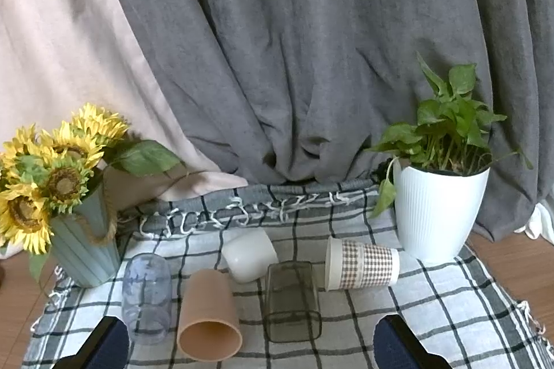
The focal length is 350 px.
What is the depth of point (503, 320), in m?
0.35
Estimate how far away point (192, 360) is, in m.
0.40
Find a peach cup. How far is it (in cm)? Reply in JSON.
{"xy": [208, 315], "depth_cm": 37.3}
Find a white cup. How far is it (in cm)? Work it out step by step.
Location: (249, 255)
Edges: (226, 263), (271, 243)
Apparent size = sqrt((271 - 226)^2 + (263 - 243)^2) = 49 px
Real size ≈ 6.6 cm
Distance = focal length * real size / apparent size = 350 * 6.6 / 49 = 47.1 cm
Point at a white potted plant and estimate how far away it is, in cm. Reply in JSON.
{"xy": [440, 204], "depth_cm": 39.5}
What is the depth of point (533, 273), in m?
0.40
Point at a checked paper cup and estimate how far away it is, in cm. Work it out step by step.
Location: (361, 264)
Edges: (362, 242), (362, 288)
Apparent size = 288 - 242 = 46 px
Real size ≈ 5.8 cm
Distance = focal length * real size / apparent size = 350 * 5.8 / 46 = 44.1 cm
